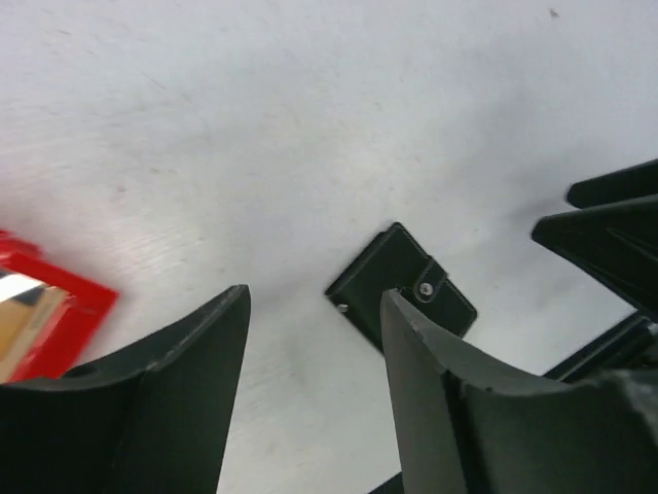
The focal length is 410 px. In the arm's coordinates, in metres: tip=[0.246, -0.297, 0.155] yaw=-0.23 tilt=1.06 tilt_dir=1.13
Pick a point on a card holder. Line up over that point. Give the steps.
Card holder: at (394, 262)
Going straight down, the gripper lands at: (248, 301)
Gap right in the image ~ 0.105 m
Gap up in the image ~ 0.031 m
Image right, in the arm's axes = (cos(yaw), sin(yaw)) = (cos(-0.23), sin(-0.23)) = (0.974, -0.228)
Image up, in the arm's axes = (-sin(yaw), cos(yaw)) = (0.228, 0.974)
Move = gap right * image right + gap up * image up = 0.105 * (0.974, -0.228) + 0.031 * (0.228, 0.974) = (0.109, 0.006) m
Target = tip + move = (0.246, -0.297) + (0.109, 0.006) = (0.355, -0.291) m
Length of the move = sqrt(0.109**2 + 0.006**2) = 0.109 m
Lined up already (within 0.02 m)? 0.109 >= 0.02, so no
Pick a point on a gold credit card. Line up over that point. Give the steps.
Gold credit card: at (28, 301)
Going straight down, the gripper lands at: (248, 301)
Gap right in the image ~ -0.129 m
Gap up in the image ~ -0.002 m
Image right, in the arm's axes = (cos(yaw), sin(yaw)) = (cos(-0.23), sin(-0.23)) = (0.974, -0.228)
Image up, in the arm's axes = (-sin(yaw), cos(yaw)) = (0.228, 0.974)
Move = gap right * image right + gap up * image up = -0.129 * (0.974, -0.228) + (-0.002) * (0.228, 0.974) = (-0.126, 0.027) m
Target = tip + move = (0.246, -0.297) + (-0.126, 0.027) = (0.120, -0.270) m
Length of the move = sqrt((-0.126)**2 + 0.027**2) = 0.129 m
Lined up already (within 0.02 m)? 0.129 >= 0.02, so no
